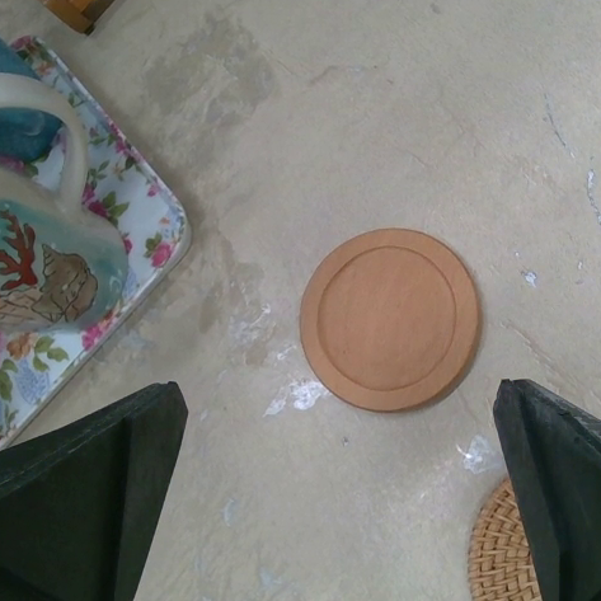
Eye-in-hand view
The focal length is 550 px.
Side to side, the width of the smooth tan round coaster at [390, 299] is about 3.5 inches.
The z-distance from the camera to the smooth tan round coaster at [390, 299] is 10.5 inches.
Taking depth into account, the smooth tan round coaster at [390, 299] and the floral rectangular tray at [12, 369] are 9.6 inches apart.
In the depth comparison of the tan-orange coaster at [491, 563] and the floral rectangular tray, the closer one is the tan-orange coaster.
